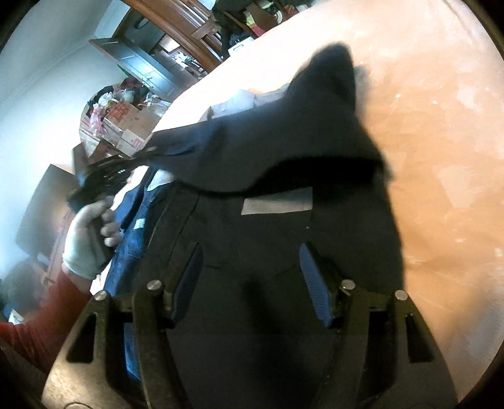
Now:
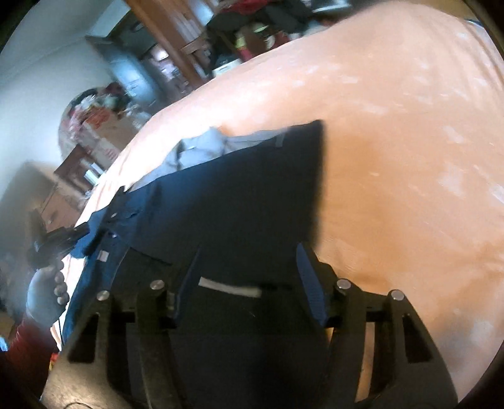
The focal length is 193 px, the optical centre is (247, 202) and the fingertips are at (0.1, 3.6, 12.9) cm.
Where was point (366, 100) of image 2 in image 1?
[379, 47]
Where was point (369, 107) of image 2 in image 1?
[382, 52]
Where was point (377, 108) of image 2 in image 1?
[389, 51]
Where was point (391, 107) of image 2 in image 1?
[401, 50]
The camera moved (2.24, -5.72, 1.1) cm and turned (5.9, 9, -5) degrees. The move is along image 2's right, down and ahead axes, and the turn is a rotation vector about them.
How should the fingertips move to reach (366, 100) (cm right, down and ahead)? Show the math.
Match in image 1: (379, 47)
Lens distortion: too large to triangulate
Depth by eye ~ 21.1 cm
Right of the camera ~ 17.3 cm
Down from the camera ~ -14.7 cm
From the fingertips = (right, down, depth) - fingertips = (17.3, -14.7, 21.1) - (0.1, 3.6, 12.9) = (17.2, -18.3, 8.2) cm
Between the fingers? no
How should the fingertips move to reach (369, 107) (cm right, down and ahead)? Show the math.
Match in image 1: (382, 52)
Lens distortion: too large to triangulate
Depth by eye ~ 20.3 cm
Right of the camera ~ 16.8 cm
Down from the camera ~ -13.1 cm
From the fingertips = (right, down, depth) - fingertips = (16.8, -13.1, 20.3) - (0.1, 3.6, 12.9) = (16.7, -16.7, 7.4) cm
Between the fingers? no
